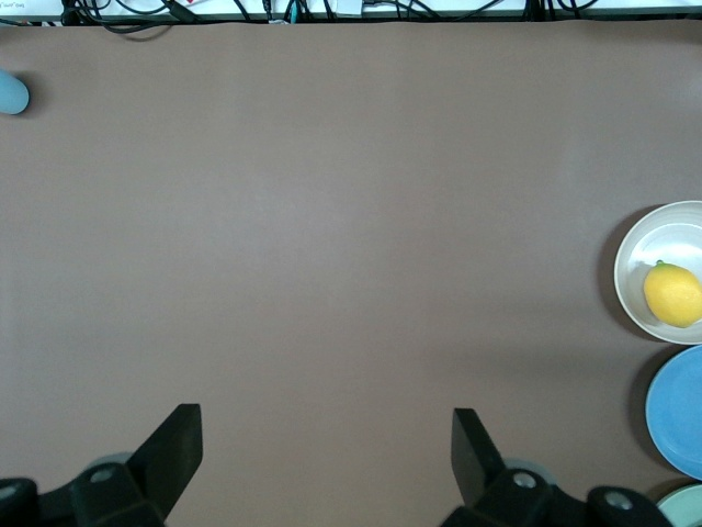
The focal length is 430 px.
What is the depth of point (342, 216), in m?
0.651
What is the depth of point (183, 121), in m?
0.672
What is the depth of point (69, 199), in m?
0.695
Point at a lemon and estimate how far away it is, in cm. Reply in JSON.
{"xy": [671, 288], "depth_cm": 55.3}
